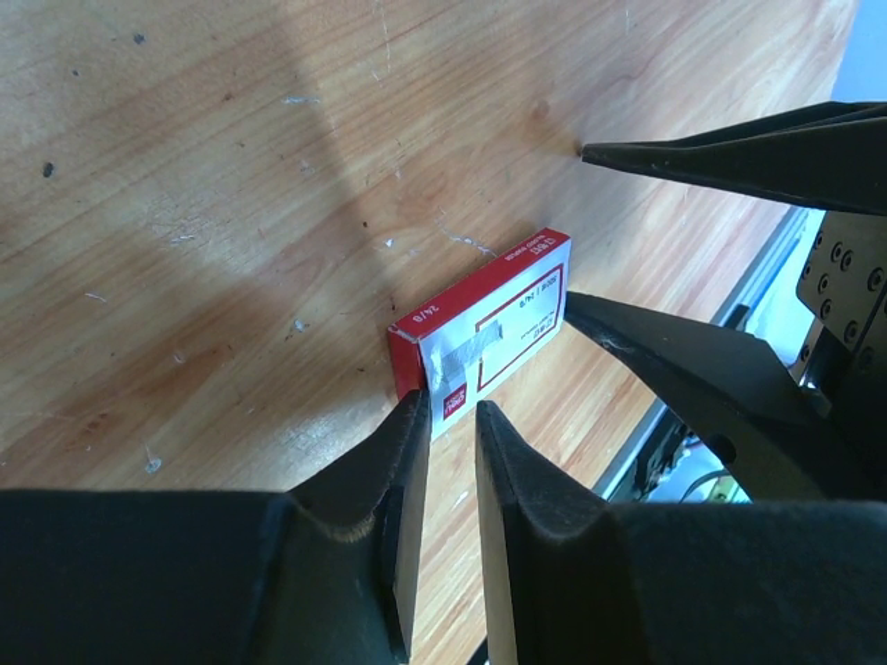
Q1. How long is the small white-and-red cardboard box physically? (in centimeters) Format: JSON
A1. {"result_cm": 7.2}

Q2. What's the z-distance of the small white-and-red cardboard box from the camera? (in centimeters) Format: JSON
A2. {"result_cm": 15.0}

